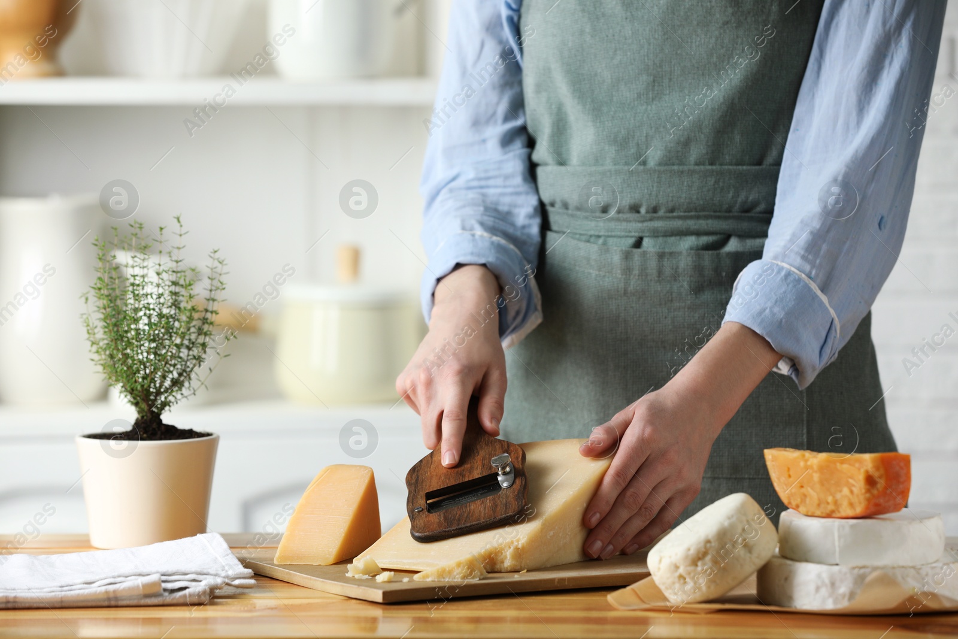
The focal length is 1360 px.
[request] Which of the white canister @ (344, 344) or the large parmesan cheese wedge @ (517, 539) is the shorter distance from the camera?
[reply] the large parmesan cheese wedge
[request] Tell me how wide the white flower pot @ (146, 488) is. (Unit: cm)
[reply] about 10.6 centimetres
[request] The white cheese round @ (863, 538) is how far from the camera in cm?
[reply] about 93.5 centimetres
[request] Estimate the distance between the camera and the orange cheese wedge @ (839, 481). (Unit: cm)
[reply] about 94.7 centimetres
